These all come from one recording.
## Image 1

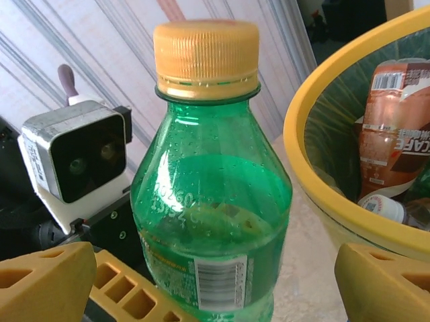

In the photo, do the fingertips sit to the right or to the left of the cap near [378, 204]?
left
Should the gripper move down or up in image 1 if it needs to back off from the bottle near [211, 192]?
down
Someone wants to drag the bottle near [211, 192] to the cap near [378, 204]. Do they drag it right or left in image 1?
right
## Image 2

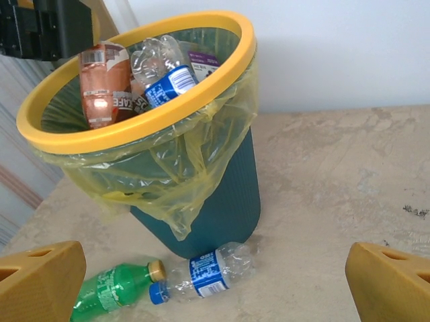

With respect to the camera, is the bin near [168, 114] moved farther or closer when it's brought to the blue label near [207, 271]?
farther
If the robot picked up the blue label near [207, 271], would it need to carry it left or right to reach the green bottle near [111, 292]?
left
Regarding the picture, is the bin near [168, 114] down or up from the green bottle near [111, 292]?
up
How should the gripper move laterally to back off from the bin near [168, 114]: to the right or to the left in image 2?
right
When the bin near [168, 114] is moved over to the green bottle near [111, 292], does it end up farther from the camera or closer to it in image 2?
farther
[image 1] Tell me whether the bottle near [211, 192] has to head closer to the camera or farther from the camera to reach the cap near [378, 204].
farther
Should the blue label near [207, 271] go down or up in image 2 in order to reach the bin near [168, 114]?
up
